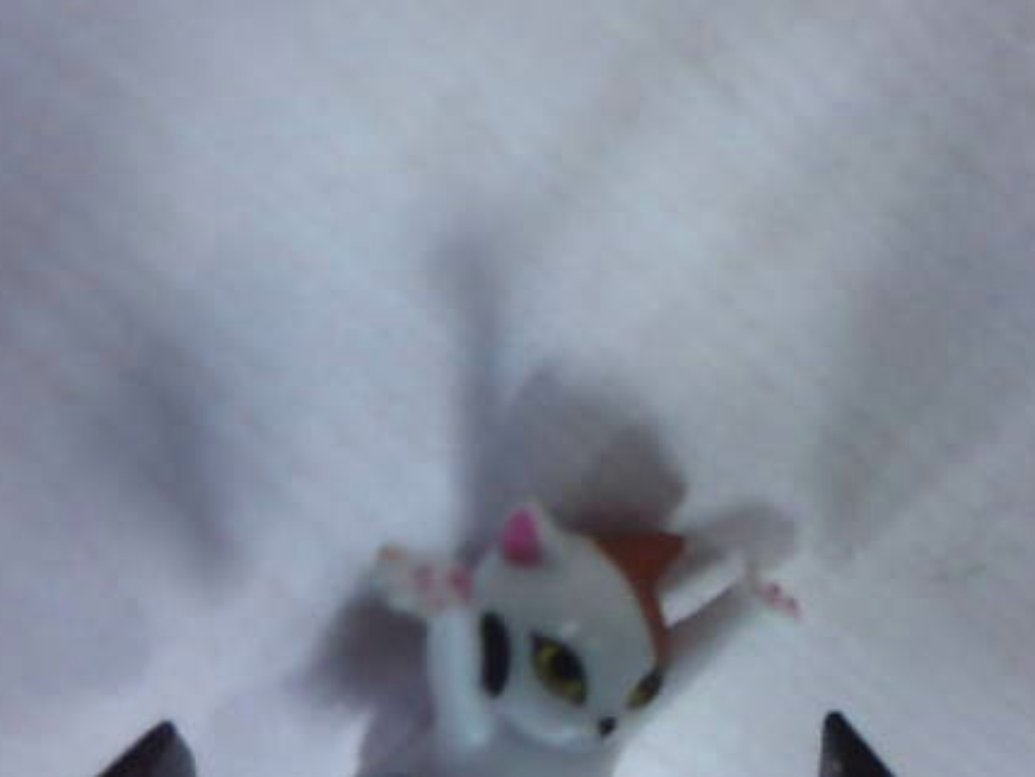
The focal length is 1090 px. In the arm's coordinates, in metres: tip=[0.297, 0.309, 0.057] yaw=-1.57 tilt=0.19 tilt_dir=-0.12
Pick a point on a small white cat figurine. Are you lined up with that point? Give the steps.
Small white cat figurine: at (556, 640)
Going straight down, the gripper lands at: (513, 718)
Gap right in the picture: about 0.004 m
Gap up in the picture: about 0.007 m
Picture right, in the arm's axes = (cos(yaw), sin(yaw)) = (cos(-1.57), sin(-1.57)) = (0.001, -1.000)
Picture up, in the arm's axes = (-sin(yaw), cos(yaw)) = (1.000, 0.001)
Move = gap right * picture right + gap up * picture up = 0.004 * (0.001, -1.000) + 0.007 * (1.000, 0.001) = (0.007, -0.004) m
Goal = tip + move = (0.297, 0.309) + (0.007, -0.004) = (0.304, 0.305) m
Length of the move = sqrt(0.007^2 + (-0.004)^2) = 0.008 m
Lined up (within 0.02 m)? 0.008 < 0.02, so yes
